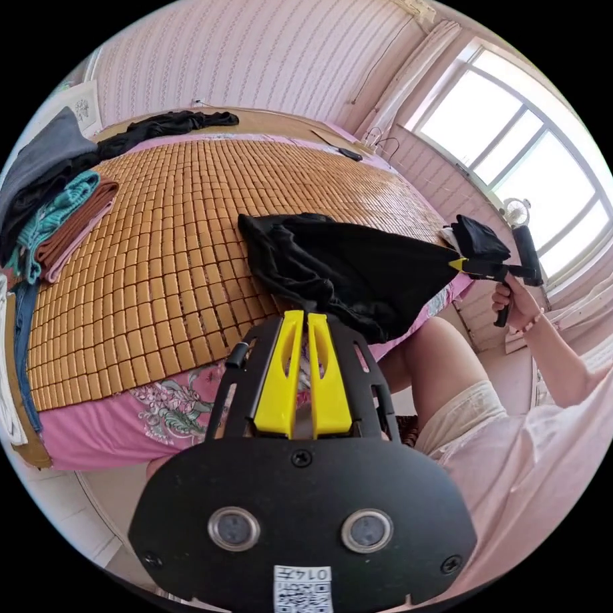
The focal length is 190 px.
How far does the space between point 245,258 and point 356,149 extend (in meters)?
1.490

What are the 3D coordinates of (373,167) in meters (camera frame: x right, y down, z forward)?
(0.446, -0.940, 1.016)

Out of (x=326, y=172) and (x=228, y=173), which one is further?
(x=326, y=172)

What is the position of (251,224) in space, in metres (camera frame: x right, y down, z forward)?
(-0.110, -0.163, 0.346)

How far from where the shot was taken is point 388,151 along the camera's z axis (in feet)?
5.414

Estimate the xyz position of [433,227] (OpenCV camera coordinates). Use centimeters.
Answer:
(72.4, -45.7, 87.3)

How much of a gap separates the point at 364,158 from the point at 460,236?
0.863m

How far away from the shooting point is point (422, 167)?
4.741 feet

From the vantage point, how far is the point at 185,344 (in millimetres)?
243

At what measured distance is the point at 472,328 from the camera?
4.877ft

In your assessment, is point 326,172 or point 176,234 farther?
point 326,172

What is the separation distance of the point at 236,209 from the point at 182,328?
0.305m

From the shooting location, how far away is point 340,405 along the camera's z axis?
66mm

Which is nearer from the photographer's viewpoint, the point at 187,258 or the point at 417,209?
the point at 187,258

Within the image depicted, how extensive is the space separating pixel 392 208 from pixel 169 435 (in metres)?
1.027

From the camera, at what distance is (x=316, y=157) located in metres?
0.744

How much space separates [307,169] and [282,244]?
538 mm

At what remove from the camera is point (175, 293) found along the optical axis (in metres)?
0.268

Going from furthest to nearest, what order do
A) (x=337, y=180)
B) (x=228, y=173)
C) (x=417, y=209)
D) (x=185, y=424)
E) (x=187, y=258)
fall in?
(x=417, y=209)
(x=337, y=180)
(x=228, y=173)
(x=187, y=258)
(x=185, y=424)

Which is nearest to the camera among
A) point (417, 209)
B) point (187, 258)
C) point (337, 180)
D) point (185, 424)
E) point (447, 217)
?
point (185, 424)

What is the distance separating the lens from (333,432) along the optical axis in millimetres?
59

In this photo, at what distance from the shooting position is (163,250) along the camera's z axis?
28.7 centimetres

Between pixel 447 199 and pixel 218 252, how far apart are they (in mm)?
2103
